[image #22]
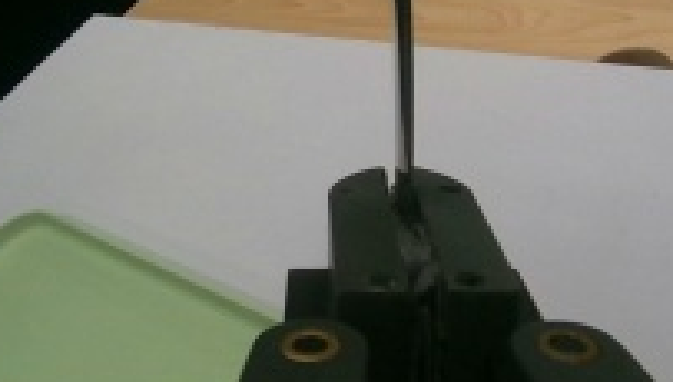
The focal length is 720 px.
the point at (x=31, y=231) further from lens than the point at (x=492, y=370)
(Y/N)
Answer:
Y
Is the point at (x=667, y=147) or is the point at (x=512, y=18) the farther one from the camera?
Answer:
the point at (x=512, y=18)
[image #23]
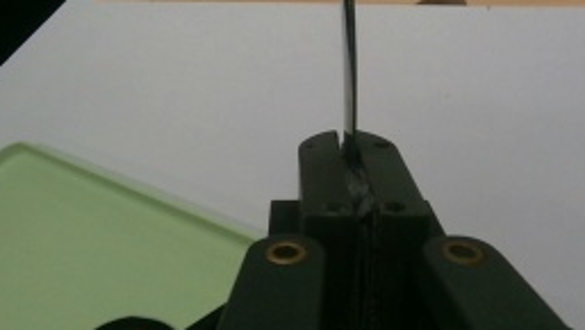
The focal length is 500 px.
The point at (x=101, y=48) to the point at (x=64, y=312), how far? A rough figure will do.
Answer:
0.33 metres
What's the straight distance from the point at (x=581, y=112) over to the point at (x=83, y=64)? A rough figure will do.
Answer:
0.50 metres
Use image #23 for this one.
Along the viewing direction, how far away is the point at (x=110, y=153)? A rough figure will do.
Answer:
0.44 metres
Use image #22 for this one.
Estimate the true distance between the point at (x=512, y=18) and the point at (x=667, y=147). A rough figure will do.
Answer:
0.19 metres
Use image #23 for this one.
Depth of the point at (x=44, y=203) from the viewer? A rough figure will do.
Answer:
0.43 metres
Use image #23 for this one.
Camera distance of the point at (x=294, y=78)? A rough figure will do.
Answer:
0.39 metres
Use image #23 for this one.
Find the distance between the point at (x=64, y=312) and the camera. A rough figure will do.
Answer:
0.34 metres
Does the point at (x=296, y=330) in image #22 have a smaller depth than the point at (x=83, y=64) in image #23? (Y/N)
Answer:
Y
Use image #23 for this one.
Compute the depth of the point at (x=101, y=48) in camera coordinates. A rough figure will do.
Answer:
0.56 metres
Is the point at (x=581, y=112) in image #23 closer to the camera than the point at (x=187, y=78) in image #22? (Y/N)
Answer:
Y
